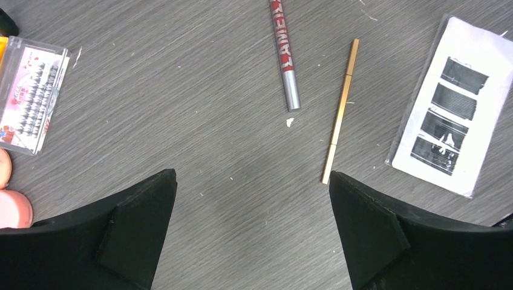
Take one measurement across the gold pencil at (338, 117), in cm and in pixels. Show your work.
Physical span ≈ 15.3 cm
Edge pixels: (324, 183), (356, 38)
Apparent span = sqrt((356 - 324)^2 + (183 - 38)^2) = 148 px
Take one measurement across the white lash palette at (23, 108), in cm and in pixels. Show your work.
Physical span ≈ 11.9 cm
Edge pixels: (14, 150), (39, 43)
Apparent span = sqrt((39 - 14)^2 + (150 - 43)^2) = 110 px
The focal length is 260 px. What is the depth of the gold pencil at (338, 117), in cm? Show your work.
Distance = focal length * physical span / apparent span = 260 * 15.3 / 148 = 26.9 cm
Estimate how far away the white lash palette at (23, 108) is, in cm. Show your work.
Distance = focal length * physical span / apparent span = 260 * 11.9 / 110 = 28.1 cm
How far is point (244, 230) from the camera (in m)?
0.261
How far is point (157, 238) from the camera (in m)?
0.122
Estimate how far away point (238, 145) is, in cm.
26.8
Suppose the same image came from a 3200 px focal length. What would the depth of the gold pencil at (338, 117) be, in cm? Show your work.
Distance = focal length * physical span / apparent span = 3200 * 15.3 / 148 = 330.8 cm
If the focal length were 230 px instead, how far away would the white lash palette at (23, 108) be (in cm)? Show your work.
Distance = focal length * physical span / apparent span = 230 * 11.9 / 110 = 24.9 cm
